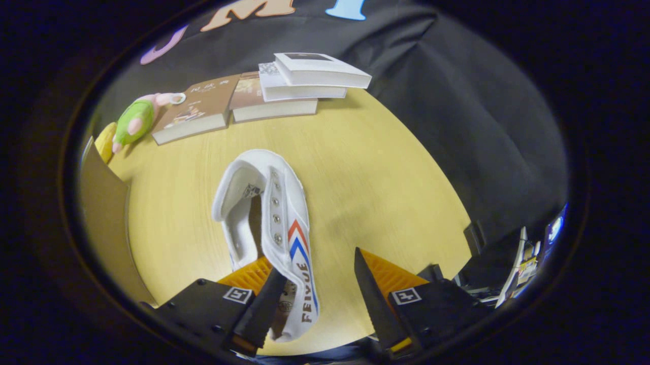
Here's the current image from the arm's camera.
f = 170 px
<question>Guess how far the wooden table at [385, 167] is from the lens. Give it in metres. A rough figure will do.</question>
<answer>The distance between the camera and the wooden table at [385, 167] comes out to 0.28 metres.</answer>
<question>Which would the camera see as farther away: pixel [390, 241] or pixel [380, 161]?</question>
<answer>In terms of distance to the camera, between pixel [390, 241] and pixel [380, 161] the larger belongs to pixel [380, 161].</answer>
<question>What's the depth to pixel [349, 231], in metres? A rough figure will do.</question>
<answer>Seen from the camera, pixel [349, 231] lies at a depth of 0.21 metres.</answer>
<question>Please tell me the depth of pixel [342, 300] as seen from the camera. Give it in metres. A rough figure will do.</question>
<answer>Pixel [342, 300] lies at roughly 0.16 metres from the camera.</answer>
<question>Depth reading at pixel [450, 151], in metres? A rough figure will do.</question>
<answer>The distance between the lens and pixel [450, 151] is 0.60 metres.</answer>
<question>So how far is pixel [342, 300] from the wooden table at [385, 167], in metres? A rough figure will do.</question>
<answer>The real-world distance between pixel [342, 300] and the wooden table at [385, 167] is approximately 0.25 metres.</answer>
